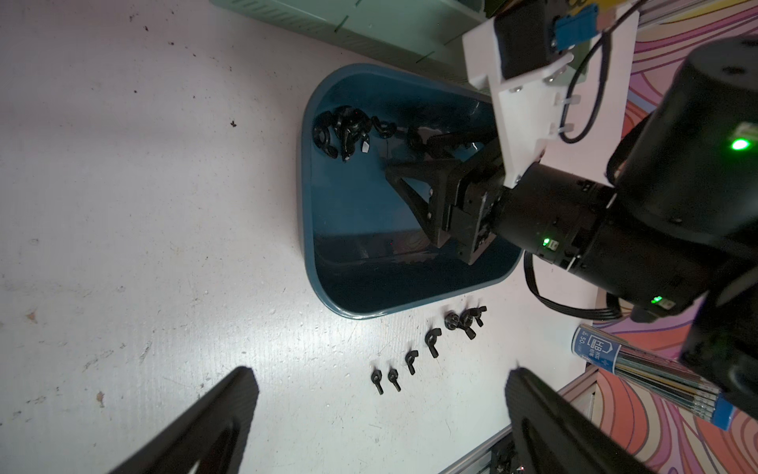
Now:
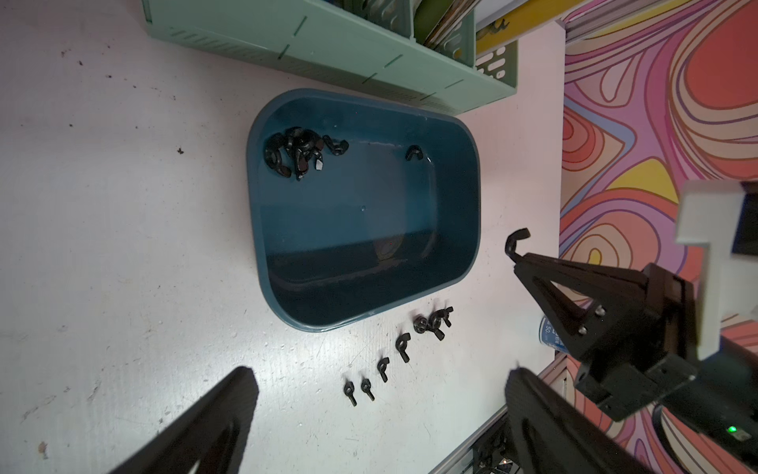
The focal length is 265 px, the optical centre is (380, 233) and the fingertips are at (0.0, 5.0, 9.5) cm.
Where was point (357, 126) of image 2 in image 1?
[407, 108]
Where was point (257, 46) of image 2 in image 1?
[315, 17]
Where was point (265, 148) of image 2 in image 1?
[314, 126]
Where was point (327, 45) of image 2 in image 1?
[388, 17]
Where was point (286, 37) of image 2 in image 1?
[346, 8]
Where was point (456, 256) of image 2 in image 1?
[496, 255]
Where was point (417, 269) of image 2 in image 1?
[454, 264]
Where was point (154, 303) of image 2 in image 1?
[201, 274]
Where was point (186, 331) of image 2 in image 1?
[229, 303]
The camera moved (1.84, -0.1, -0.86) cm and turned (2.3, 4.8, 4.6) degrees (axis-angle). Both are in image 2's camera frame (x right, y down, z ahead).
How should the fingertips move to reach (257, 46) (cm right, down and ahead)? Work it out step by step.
Match in image 1: (315, 17)
Lens distortion: small
Corrected for the turn = (315, 17) rotated by (-2.3, -4.8, -4.6) degrees = (277, 35)
Shift in x = 277 − 257 = 20 px
Pixels from centre = 277 − 380 = -103 px
Depth = (focal length × move right − pixels from centre × move ahead) ÷ shift = (265 × 1.84 − (-103) × (-0.86)) ÷ 20 = (487.6 − 88.58) ÷ 20 = 399.02 ÷ 20 = 20.0 cm
Right of the camera ≈ -9.3 cm
Down from the camera ≈ -13.2 cm
From the fingertips = (right, down, depth) − fingertips = (-9.3, -13.2, 20.0) − (0.0, 5.0, 9.5) = (-9.3, -18.2, 10.5) cm
Would closing now pinch that exact spot? no
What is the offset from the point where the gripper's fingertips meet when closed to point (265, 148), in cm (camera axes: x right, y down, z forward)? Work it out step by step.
Match in image 1: (314, 126)
Lens distortion: small
Corrected for the turn = (314, 126) rotated by (-2.3, -4.8, -4.6) degrees = (283, 142)
Shift in x = 283 − 265 = 18 px
Pixels from centre = 283 − 380 = -97 px
Depth = (focal length × move right − pixels from centre × move ahead) ÷ shift = (265 × 1.84 − (-97) × (-0.86)) ÷ 18 = (487.6 − 83.42) ÷ 18 = 404.18 ÷ 18 = 22.5 cm
Right of the camera ≈ -9.7 cm
Down from the camera ≈ -6.7 cm
From the fingertips = (right, down, depth) − fingertips = (-9.7, -6.7, 22.5) − (0.0, 5.0, 9.5) = (-9.7, -11.7, 13.0) cm
Would closing now pinch that exact spot? no
